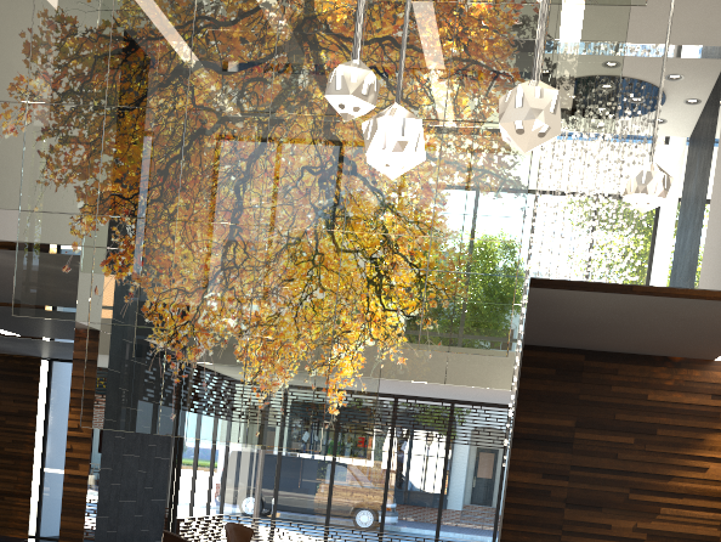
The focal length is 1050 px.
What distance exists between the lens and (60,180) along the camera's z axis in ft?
19.6

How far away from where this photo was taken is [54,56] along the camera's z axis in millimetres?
6114

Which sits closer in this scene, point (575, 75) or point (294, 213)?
point (294, 213)

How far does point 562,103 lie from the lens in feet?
21.6

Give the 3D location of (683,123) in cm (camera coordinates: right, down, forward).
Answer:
(181, -77, 645)

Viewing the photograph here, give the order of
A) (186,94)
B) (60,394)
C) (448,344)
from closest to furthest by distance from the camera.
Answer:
1. (448,344)
2. (186,94)
3. (60,394)

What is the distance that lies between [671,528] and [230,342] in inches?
192

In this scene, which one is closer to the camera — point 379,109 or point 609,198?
point 379,109

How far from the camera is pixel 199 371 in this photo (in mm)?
5662

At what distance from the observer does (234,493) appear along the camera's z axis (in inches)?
253

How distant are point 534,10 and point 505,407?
207 cm

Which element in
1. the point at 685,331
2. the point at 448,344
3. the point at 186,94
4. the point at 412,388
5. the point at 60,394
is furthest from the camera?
the point at 60,394

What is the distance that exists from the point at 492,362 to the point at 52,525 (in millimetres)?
11659

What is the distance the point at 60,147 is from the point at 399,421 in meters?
2.43

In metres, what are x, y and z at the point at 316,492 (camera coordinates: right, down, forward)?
(-0.27, 1.32, 6.35)

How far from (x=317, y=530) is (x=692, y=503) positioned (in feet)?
12.9

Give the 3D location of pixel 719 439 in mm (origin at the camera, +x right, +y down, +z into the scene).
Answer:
(3002, 1377, 8849)

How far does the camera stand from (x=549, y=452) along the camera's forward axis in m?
9.04

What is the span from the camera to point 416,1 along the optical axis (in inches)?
230

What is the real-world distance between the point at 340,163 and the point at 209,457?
1.99 m

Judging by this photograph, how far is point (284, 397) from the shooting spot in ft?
18.2

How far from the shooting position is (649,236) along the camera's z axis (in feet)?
20.8

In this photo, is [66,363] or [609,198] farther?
[66,363]
